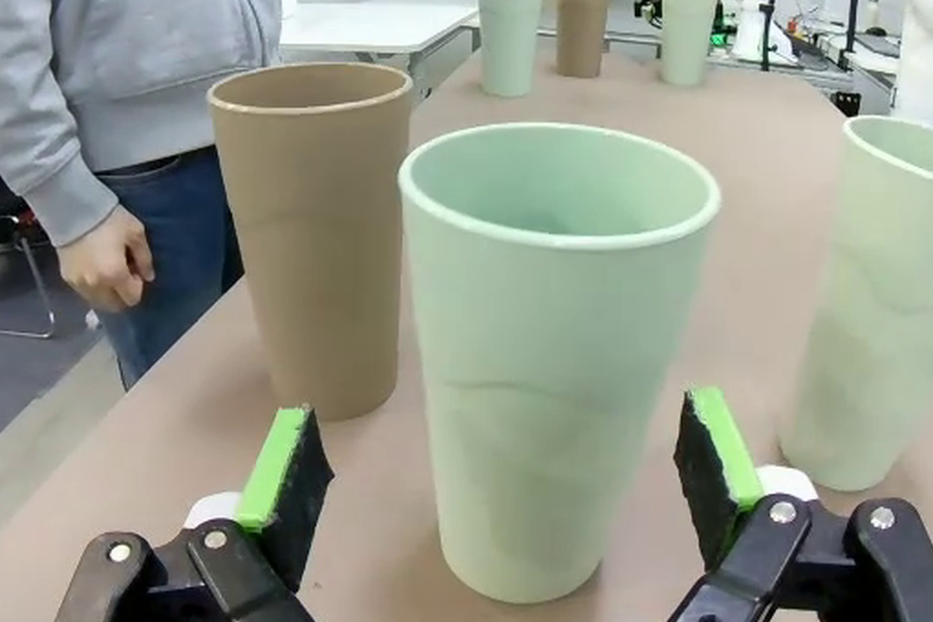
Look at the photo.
For the mint cup near (544, 273), the width is 7.0 centimetres.
Measured in 3D, the distance from the tan cup near (311, 136) to the mint cup near (544, 273) is 12.5 centimetres.
Looking at the tan cup near (311, 136) and the mint cup near (544, 273), the one further back is the tan cup.
